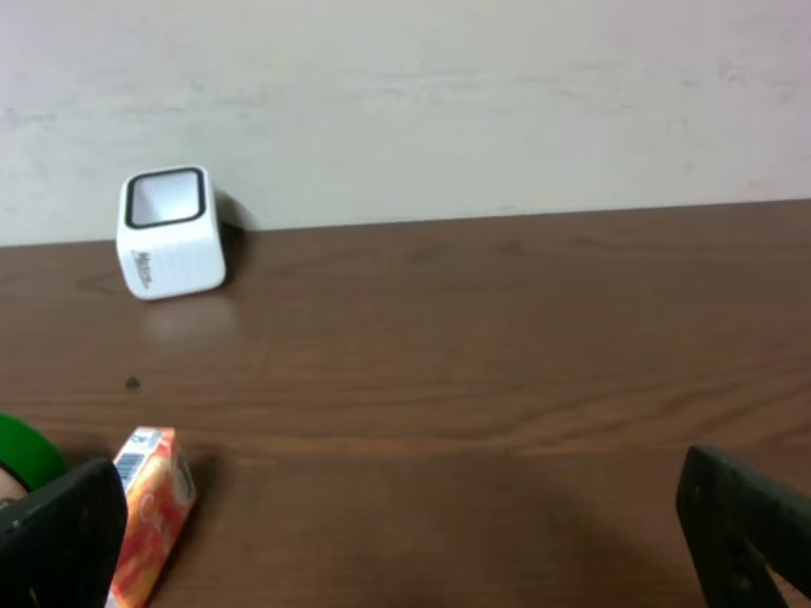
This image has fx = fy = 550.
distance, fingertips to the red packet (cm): 20
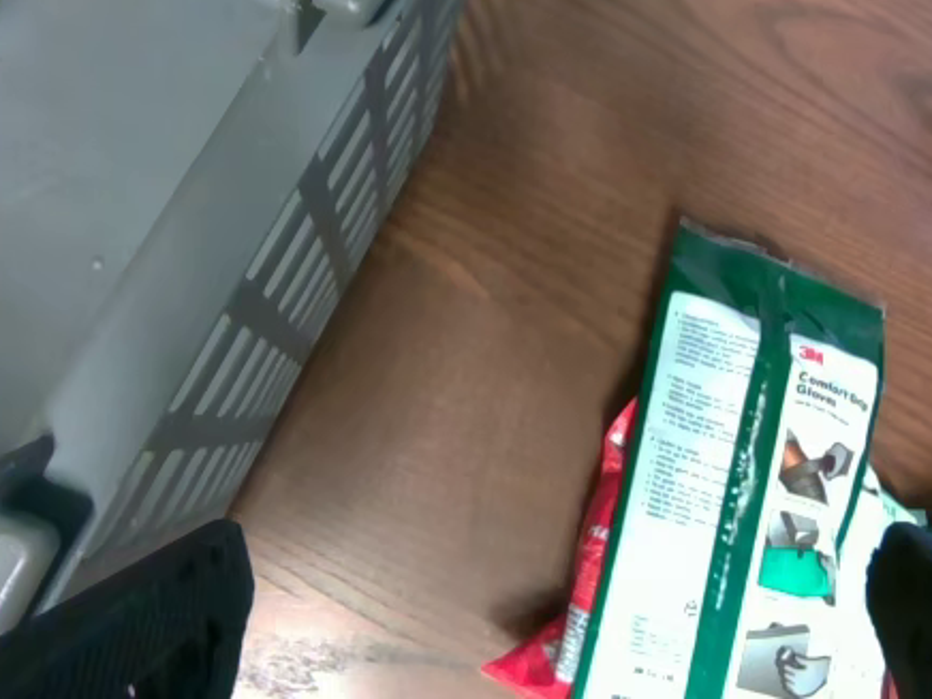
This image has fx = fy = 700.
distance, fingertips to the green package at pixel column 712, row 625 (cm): 27
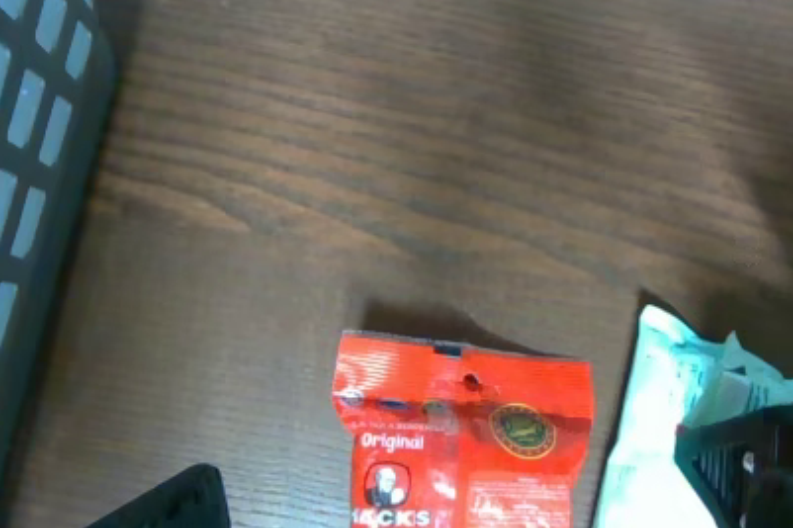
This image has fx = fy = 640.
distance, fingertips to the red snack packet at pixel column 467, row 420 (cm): 17
